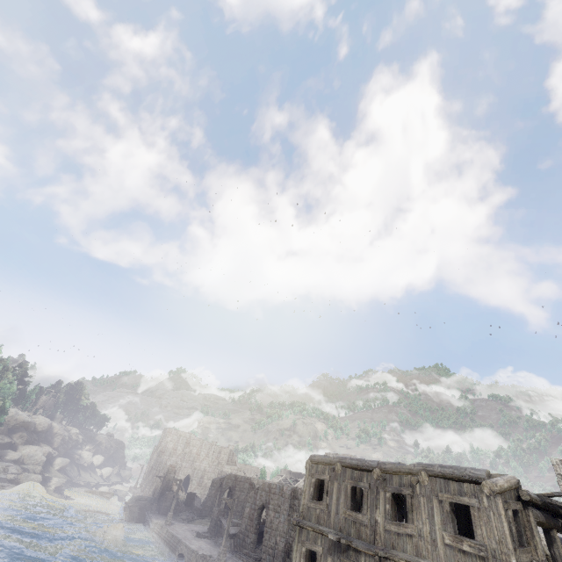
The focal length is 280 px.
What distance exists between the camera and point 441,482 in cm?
1061

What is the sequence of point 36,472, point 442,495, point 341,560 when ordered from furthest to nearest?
point 36,472 > point 341,560 > point 442,495

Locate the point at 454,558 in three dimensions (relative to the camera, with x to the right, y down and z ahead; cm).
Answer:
(575, 921, 931)

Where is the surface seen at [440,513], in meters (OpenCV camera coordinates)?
(5.76, 8.40, 10.16)

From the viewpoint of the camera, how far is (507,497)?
9805 millimetres

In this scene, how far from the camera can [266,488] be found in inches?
1259

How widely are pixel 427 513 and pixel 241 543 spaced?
30.4 metres

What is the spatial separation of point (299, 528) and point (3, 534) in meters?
34.9

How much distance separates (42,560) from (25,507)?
69.7 feet

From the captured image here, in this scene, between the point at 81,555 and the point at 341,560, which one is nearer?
the point at 341,560

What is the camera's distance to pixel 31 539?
94.1 feet

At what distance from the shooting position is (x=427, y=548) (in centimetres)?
996

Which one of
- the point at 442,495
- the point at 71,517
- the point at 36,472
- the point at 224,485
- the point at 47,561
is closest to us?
the point at 442,495

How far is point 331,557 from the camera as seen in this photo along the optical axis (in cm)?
1223

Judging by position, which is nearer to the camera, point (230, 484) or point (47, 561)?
point (47, 561)

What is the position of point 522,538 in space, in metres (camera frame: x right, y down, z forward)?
(8.12, 8.68, 9.47)

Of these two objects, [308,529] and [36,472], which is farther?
[36,472]

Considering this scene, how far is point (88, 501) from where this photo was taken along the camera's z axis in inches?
1950

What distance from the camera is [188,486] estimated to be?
222 ft

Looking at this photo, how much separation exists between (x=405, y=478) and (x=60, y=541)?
38991 millimetres

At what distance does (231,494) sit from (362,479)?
48.3 metres

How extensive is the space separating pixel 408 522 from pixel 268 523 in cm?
2555

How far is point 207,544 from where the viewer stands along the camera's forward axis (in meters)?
30.5
